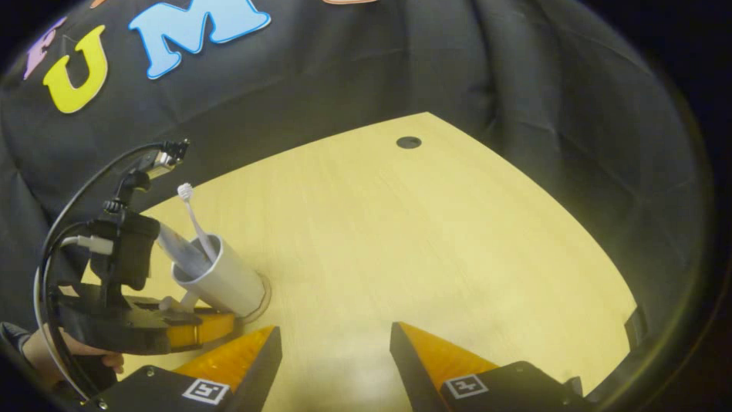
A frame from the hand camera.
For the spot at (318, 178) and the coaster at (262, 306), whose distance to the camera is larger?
the spot at (318, 178)
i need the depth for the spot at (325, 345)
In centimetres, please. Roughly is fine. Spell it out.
twenty-three centimetres
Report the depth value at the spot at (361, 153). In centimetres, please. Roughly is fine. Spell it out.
fifty-three centimetres
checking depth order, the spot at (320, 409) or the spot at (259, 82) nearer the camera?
the spot at (320, 409)
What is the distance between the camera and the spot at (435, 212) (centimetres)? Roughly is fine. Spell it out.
thirty-six centimetres
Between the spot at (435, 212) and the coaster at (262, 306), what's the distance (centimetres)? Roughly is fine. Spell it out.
twenty-eight centimetres
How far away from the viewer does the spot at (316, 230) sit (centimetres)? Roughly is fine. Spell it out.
thirty-seven centimetres
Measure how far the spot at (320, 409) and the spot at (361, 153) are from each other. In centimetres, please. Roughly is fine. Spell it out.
fifty-one centimetres
